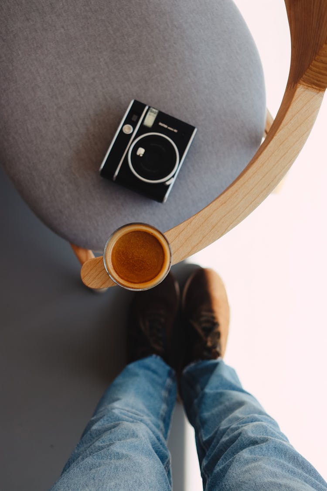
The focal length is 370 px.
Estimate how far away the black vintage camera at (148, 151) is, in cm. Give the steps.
Edges: (164, 112), (129, 190)
Physical size ≈ 15.2 cm
Apparent size = √((164 − 129)² + (190 − 112)²) = 85 px
Distance = focal length × physical size / apparent size = 370 × 15.2 / 85 = 66.2 cm
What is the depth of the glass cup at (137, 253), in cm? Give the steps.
Edges: (103, 257), (171, 257)
Physical size ≈ 9.7 cm
Apparent size = 171 − 103 = 68 px
Distance = focal length × physical size / apparent size = 370 × 9.7 / 68 = 52.8 cm
